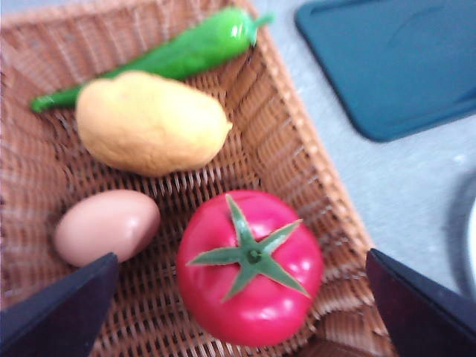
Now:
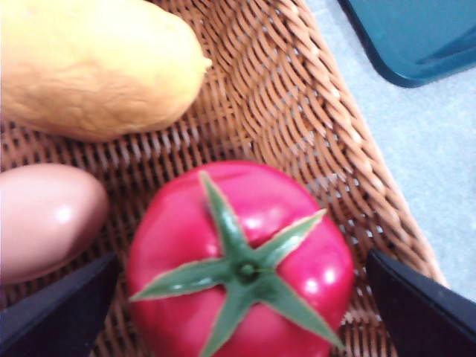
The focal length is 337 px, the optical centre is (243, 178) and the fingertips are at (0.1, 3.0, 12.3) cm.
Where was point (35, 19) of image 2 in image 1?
[127, 102]
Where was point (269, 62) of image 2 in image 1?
[271, 126]
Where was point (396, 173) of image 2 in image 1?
[369, 205]
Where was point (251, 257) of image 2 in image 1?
[256, 247]
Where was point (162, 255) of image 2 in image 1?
[202, 243]
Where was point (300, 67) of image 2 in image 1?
[291, 131]
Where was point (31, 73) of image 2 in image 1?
[122, 133]
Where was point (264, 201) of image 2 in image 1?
[265, 214]
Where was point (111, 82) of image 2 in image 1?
[171, 140]
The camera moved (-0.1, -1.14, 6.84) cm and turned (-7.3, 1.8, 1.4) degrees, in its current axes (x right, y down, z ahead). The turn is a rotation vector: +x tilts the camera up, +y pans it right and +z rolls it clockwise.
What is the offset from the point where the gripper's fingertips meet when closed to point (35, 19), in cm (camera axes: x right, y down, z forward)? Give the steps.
Same point in image 1: (127, 102)
Lens distortion: small
Corrected for the turn = (127, 102) rotated by (7.3, -1.8, -1.4) degrees = (108, 57)
Disparity in x = 108 − 35 = 73 px
Pixels from centre = 108 − 243 = -135 px
Depth = (focal length × move right − pixels from centre × move ahead) / disparity = (337 × (-0.1) − (-135) × 6.84) / 73 = (-33.7 − (-923.4)) / 73 = 889.7 / 73 = 12.2 cm
Right of the camera = (x − centre x) × depth / focal length = (35 − 243) × 12.2 / 337 = -7.5 cm
Down from the camera = (y − centre y) × depth / focal length = (19 − 178) × 12.2 / 337 = -5.8 cm
From the fingertips = (right, down, depth) − fingertips = (-7.5, -5.8, 12.2) − (0.1, 3.0, 12.3) = (-7.6, -8.8, -0.1) cm
If I closed now, would that point be between the fingertips? no
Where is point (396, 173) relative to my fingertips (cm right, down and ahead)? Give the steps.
Same point in image 1: (369, 205)
Lens distortion: small
Corrected for the turn = (369, 205) rotated by (7.3, -1.8, -1.4) degrees = (357, 159)
Disparity in x = 357 − 396 = -39 px
Pixels from centre = 357 − 243 = 114 px
Depth = (focal length × move right − pixels from centre × move ahead) / disparity = (337 × (-0.1) − 114 × 6.84) / (-39) = (-33.7 − 779.76) / (-39) = -813.46 / (-39) = 20.9 cm
Right of the camera = (x − centre x) × depth / focal length = (396 − 243) × 20.9 / 337 = 9.5 cm
Down from the camera = (y − centre y) × depth / focal length = (173 − 178) × 20.9 / 337 = -0.3 cm
From the fingertips = (right, down, depth) − fingertips = (9.5, -0.3, 20.9) − (0.1, 3.0, 12.3) = (9.4, -3.3, 8.6) cm
If I closed now, would that point be between the fingertips? no
